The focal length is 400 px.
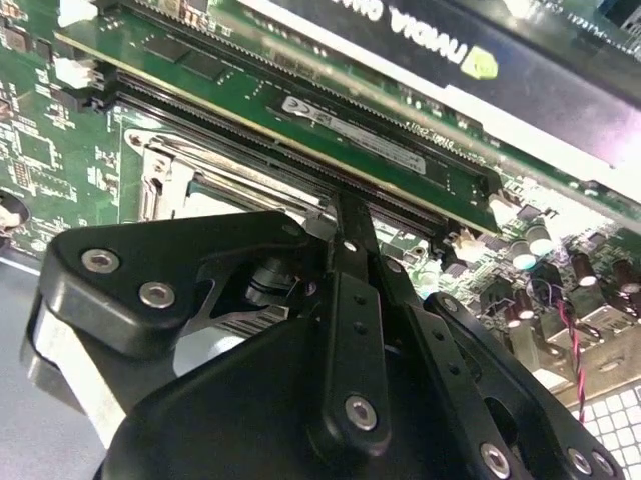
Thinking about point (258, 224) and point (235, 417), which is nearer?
point (235, 417)

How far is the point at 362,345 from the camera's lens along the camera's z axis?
7.7cm

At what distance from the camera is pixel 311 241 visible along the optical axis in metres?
0.124

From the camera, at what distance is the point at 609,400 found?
155 mm

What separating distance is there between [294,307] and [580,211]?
11.3 cm

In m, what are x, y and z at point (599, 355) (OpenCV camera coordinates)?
(0.119, 0.050, 0.166)

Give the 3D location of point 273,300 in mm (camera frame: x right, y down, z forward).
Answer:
(-13, 18, 115)

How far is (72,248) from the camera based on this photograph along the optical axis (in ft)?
0.234

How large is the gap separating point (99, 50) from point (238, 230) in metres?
0.060

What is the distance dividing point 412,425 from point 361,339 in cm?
1.8

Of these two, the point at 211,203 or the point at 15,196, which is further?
the point at 15,196

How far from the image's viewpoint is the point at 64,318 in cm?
6.9

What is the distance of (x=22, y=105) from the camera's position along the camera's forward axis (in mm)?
161

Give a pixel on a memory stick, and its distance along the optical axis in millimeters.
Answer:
(331, 120), 123 millimeters

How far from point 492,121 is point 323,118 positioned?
71 mm

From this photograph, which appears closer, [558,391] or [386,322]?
[386,322]

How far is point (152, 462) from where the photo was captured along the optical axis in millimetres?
50

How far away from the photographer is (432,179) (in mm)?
124
